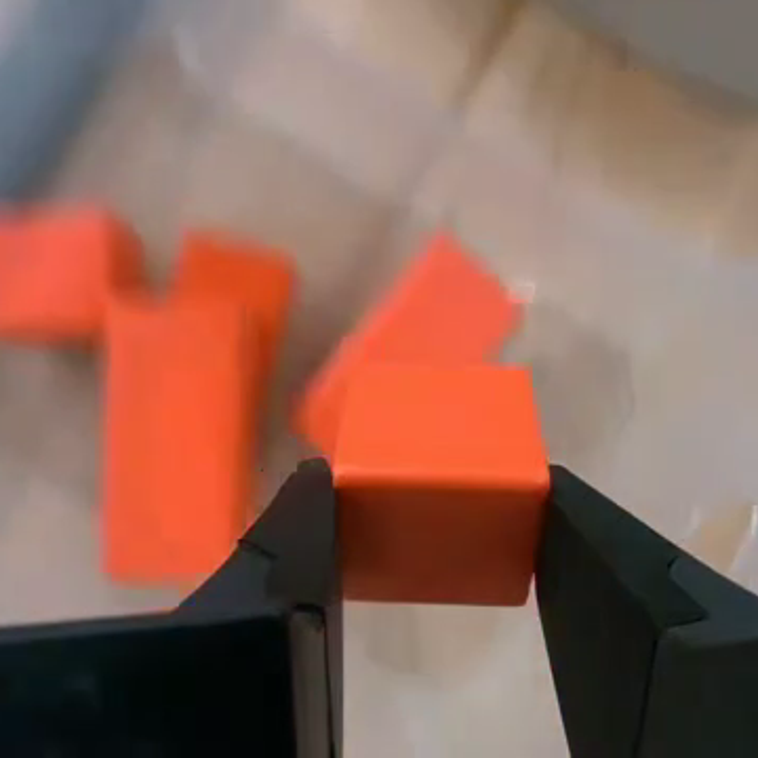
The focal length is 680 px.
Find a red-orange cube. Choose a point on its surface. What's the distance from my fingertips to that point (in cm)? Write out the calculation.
Where the fingertips would meet: at (465, 504), depth ~ 11.0 cm
Red-orange cube: at (436, 483), depth ~ 9.3 cm
Forward = object depth - fingertip depth = 9.3 - 11.0 = -1.7 cm
Right of the fingertips ~ -0.5 cm
Down from the fingertips ~ -0.6 cm
Distance = sqrt(forward**2 + right**2 + down**2) = sqrt((-1.7)**2 + (-0.5)**2 + (-0.6)**2) = 1.9 cm
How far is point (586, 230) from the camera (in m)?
0.208
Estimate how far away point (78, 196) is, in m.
0.191
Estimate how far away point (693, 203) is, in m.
0.212
